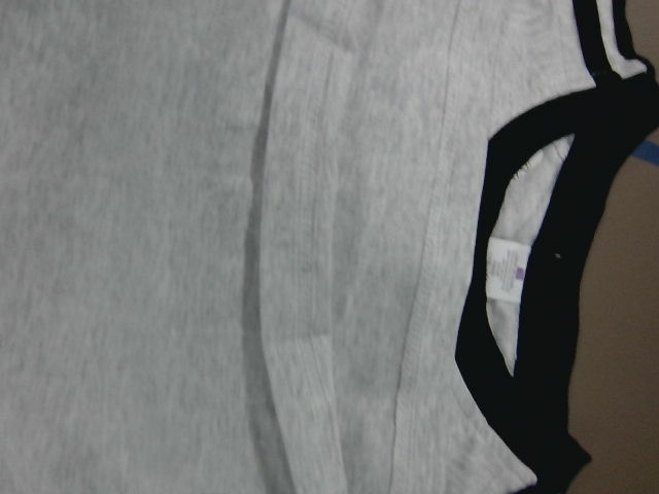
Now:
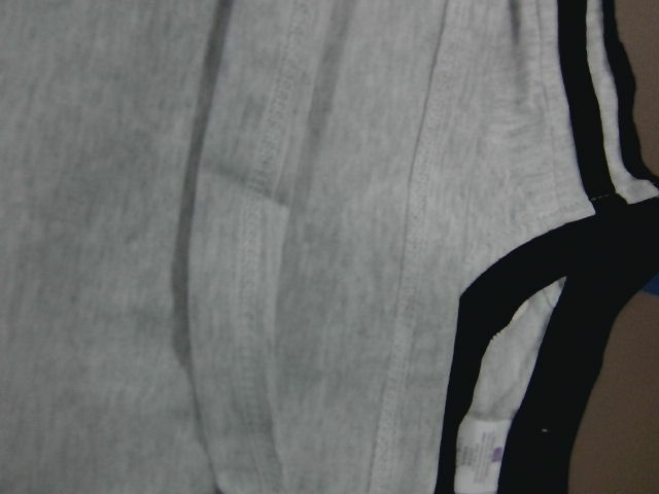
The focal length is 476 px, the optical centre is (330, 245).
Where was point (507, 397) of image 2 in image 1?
[527, 225]
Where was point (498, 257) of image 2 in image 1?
[519, 113]
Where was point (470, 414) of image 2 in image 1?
[497, 234]
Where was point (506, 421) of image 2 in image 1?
[526, 246]
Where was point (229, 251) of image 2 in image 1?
[317, 85]
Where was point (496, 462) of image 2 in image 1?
[519, 280]
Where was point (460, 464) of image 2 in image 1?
[490, 274]
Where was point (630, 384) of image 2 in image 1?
[629, 228]
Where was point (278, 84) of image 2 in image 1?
out of view
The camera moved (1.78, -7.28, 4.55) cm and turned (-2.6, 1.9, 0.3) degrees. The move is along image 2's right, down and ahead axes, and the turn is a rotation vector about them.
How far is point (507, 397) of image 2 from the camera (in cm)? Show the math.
Same point in image 1: (527, 225)
Lens distortion: small
Corrected for the turn = (527, 225) rotated by (2.6, -1.9, -0.3) degrees = (509, 203)
Disparity in y = 203 - 397 = -194 px
Pixels from centre = 203 - 245 = -42 px
Depth = (focal length * move down - pixels from centre * move ahead) / disparity = (476 * (-7.28) - (-42) * 4.55) / (-194) = (-3465.28 - (-191.1)) / (-194) = -3274.18 / (-194) = 16.9 cm
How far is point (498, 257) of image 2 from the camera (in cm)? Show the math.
Same point in image 1: (519, 113)
Lens distortion: small
Corrected for the turn = (519, 113) rotated by (2.6, -1.9, -0.3) degrees = (503, 90)
Disparity in y = 90 - 257 = -167 px
Pixels from centre = 90 - 245 = -155 px
Depth = (focal length * move down - pixels from centre * move ahead) / disparity = (476 * (-7.28) - (-155) * 4.55) / (-167) = (-3465.28 - (-705.25)) / (-167) = -2760.03 / (-167) = 16.5 cm
